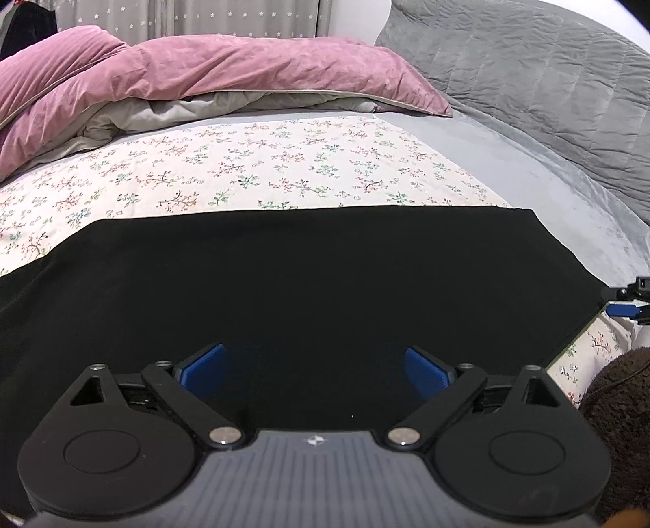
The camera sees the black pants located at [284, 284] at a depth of 24.3 centimetres.
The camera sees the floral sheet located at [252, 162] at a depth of 43.1 centimetres.
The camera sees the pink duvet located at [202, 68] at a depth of 50.0 centimetres.
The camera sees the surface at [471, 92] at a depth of 94.5 centimetres.
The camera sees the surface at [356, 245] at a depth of 29.1 centimetres.
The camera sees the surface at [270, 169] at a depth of 41.7 centimetres.
